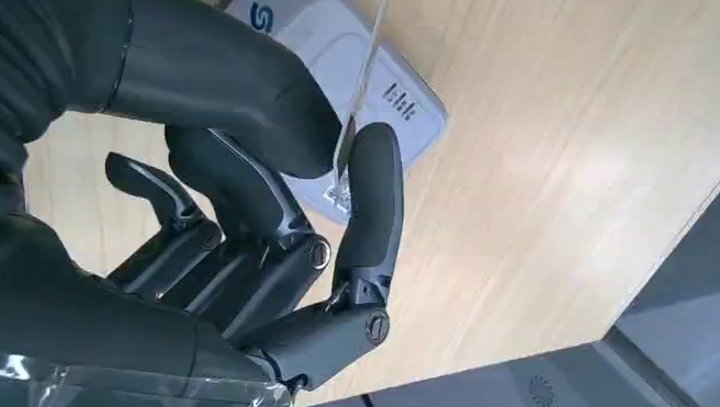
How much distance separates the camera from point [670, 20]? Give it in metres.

0.324 m

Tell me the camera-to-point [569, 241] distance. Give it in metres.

0.437 m

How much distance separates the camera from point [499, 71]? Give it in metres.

0.283 m

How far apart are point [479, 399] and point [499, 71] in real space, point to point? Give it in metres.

2.540 m

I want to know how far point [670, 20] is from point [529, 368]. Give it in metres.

1.296 m

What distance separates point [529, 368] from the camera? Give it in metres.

1.421 m

